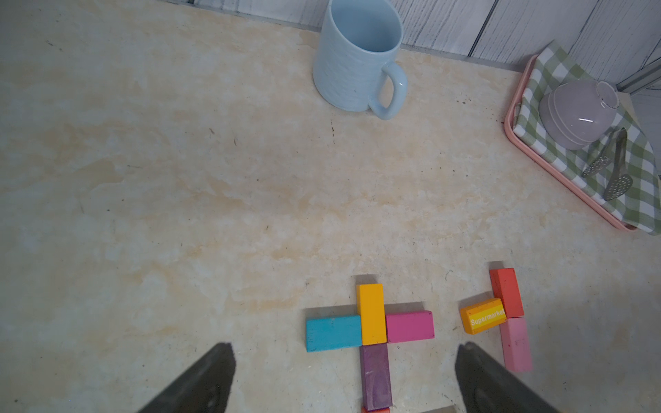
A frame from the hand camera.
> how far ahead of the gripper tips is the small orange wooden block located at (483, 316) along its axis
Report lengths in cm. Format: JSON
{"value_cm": 14.4}
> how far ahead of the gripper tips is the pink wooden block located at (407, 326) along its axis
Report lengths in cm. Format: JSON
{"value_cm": 12.1}
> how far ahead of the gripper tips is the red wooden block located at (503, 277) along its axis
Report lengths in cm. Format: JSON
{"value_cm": 18.1}
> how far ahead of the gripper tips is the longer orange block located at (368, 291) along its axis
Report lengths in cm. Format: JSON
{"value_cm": 13.6}
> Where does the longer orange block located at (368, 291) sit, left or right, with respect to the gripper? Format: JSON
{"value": "right"}
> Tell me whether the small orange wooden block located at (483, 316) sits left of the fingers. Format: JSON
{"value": false}
